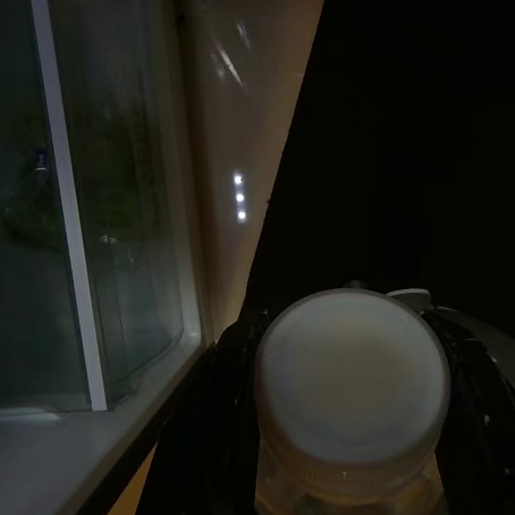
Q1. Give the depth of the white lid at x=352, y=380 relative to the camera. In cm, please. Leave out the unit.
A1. 8.2

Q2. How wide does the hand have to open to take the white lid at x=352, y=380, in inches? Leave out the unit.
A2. 1.3

